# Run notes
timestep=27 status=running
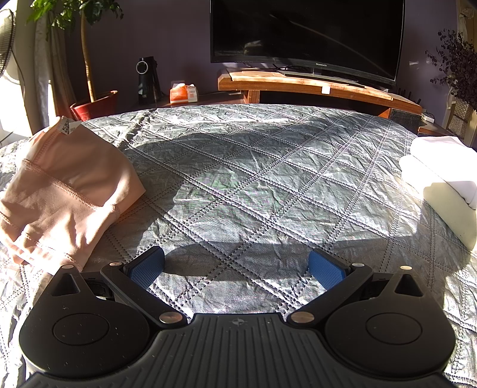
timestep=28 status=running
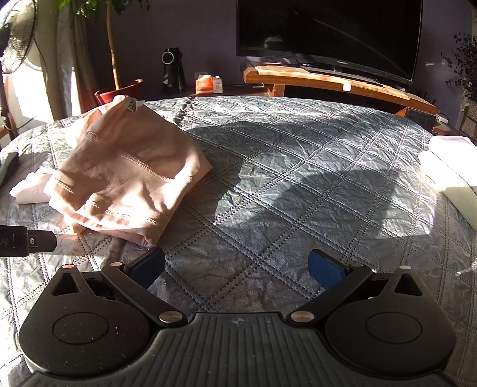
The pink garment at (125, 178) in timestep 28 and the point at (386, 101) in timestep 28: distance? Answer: 127.5 cm
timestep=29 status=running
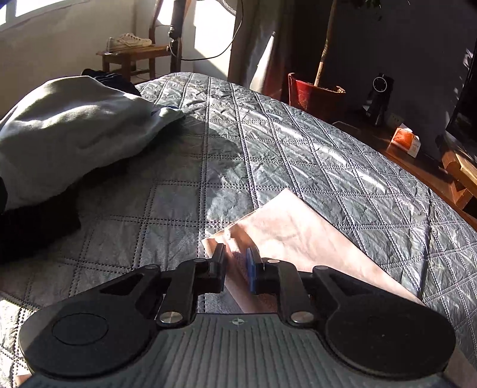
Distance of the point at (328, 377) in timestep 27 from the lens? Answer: 3.3 cm
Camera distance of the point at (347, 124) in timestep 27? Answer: 39.0 cm
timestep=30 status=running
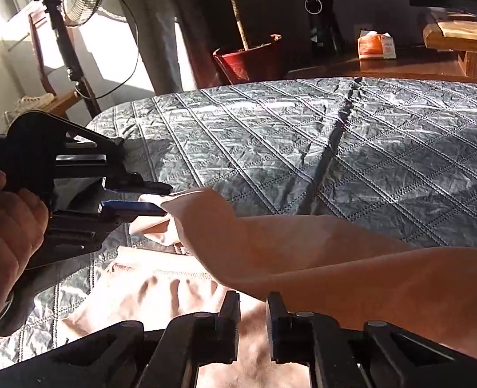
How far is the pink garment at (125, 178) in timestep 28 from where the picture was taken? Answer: 19.4 cm
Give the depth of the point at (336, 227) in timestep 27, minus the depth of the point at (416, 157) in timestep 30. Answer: -14.8 cm
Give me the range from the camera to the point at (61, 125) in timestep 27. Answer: 16.9 cm
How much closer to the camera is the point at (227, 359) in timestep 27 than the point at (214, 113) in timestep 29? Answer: 30.2 cm
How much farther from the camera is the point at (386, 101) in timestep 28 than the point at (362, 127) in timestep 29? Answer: 13.6 cm
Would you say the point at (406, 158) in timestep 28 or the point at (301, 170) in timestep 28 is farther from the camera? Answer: The point at (406, 158) in timestep 28
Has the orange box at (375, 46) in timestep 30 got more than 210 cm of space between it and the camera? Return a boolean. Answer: False
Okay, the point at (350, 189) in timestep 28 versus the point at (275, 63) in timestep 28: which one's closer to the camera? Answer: The point at (350, 189) in timestep 28
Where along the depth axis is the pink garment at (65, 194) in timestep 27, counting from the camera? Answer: 16.3 cm
